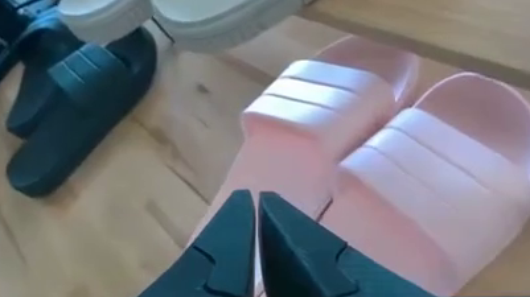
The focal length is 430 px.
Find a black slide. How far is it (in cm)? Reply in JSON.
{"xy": [101, 77], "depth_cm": 46.5}
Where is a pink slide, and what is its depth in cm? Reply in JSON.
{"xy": [339, 93], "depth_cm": 30.0}
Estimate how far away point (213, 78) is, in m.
0.454
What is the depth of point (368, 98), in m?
0.295
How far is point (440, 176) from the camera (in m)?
0.247
